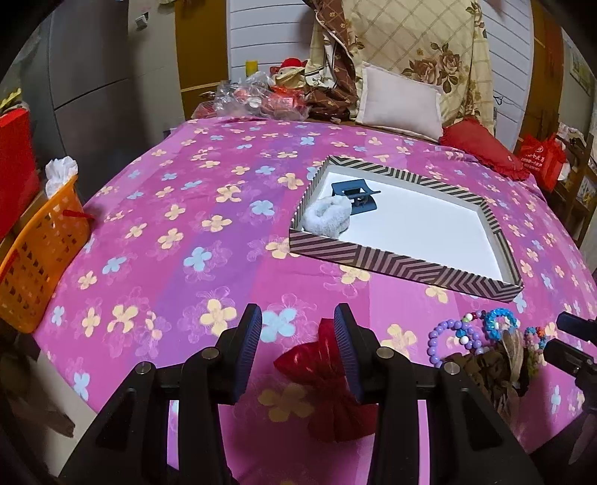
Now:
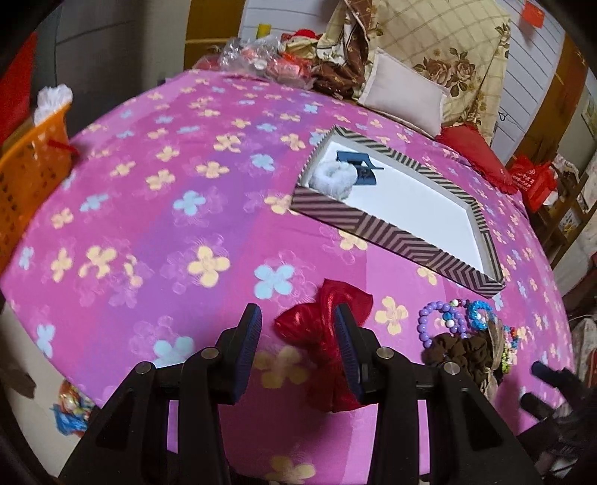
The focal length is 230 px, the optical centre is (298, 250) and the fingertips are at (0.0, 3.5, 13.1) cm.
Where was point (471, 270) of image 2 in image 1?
[483, 279]
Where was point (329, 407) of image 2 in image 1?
[332, 436]
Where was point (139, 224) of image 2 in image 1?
[155, 282]
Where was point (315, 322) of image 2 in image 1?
[313, 361]
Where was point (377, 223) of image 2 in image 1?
[374, 253]
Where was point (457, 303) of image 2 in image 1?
[471, 317]
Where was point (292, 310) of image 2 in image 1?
[293, 351]
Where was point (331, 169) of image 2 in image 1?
[324, 206]
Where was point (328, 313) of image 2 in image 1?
[325, 350]
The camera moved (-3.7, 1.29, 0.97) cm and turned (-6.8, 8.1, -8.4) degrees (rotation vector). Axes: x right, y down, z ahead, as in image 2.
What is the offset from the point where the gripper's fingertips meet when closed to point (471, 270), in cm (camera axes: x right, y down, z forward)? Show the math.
In image 1: (483, 279)
Lens distortion: noticeable, but triangulation still works here
Without the rotation = (483, 279) rotated by (6.8, -8.1, 8.4) degrees = (429, 272)
Shift in x = 429 - 471 = -42 px
Pixels from centre = 429 - 298 = 131 px
Depth = (focal length · move right - pixels from centre · move ahead) / shift = (230 · (-3.7) - 131 · 0.97) / (-42) = (-851 - 127.07) / (-42) = -978.07 / (-42) = 23.3 cm
Right of the camera ≈ 22.2 cm
Down from the camera ≈ 2.5 cm
Offset = (right, down, depth) - fingertips = (22.2, 2.5, 23.3) - (0.0, 3.5, 13.1) = (22.2, -1.0, 10.2) cm
Between the fingers? no
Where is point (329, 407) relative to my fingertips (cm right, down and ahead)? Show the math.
In image 1: (332, 436)
Lens distortion: too large to triangulate
Estimated depth ≈ 14.0 cm
Right of the camera ≈ 2.2 cm
Down from the camera ≈ 11.5 cm
Offset = (right, down, depth) - fingertips = (2.2, 11.5, 14.0) - (0.0, 3.5, 13.1) = (2.2, 8.0, 0.9) cm
Between the fingers? no
